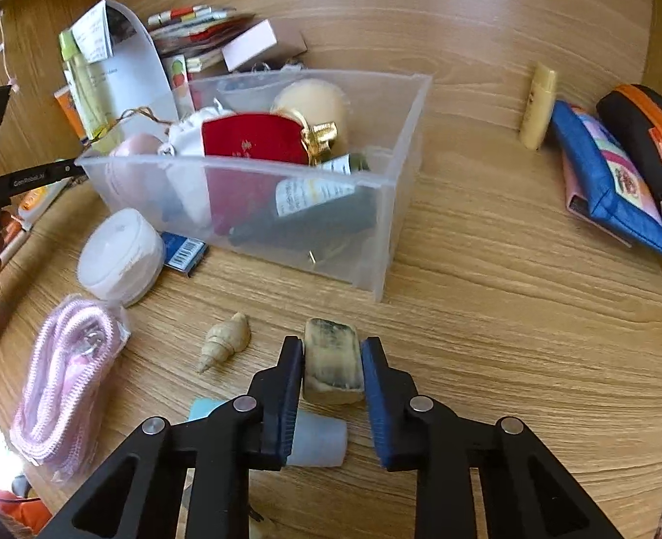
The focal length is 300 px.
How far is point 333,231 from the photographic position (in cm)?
13.6

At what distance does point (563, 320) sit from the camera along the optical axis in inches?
5.67

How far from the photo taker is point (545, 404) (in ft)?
0.380

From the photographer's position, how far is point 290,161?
174 mm

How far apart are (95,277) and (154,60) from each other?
0.837 ft

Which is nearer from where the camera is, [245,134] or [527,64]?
[245,134]

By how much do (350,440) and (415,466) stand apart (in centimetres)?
6.3

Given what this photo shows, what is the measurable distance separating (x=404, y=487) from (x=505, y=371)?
78 millimetres

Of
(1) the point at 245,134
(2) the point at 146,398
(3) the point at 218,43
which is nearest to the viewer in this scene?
(2) the point at 146,398

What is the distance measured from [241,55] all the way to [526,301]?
35.6cm

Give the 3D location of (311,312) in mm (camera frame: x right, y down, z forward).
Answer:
(-11, 23, 162)

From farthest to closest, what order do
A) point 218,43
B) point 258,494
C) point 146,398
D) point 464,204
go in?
point 218,43, point 464,204, point 146,398, point 258,494

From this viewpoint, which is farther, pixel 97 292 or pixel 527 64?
pixel 527 64

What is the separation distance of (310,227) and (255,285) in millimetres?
58

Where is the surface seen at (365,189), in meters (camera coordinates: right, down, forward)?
(0.013, -0.029, 0.107)

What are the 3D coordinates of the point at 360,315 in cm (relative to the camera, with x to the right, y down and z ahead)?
(1.5, 2.4, 15.9)

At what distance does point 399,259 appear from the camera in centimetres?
18.1

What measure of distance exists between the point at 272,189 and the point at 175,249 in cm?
10.5

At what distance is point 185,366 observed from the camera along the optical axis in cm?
14.4

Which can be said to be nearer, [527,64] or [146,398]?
[146,398]

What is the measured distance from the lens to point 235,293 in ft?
0.567

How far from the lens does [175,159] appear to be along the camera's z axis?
0.134 metres

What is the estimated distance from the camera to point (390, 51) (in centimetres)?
28.0
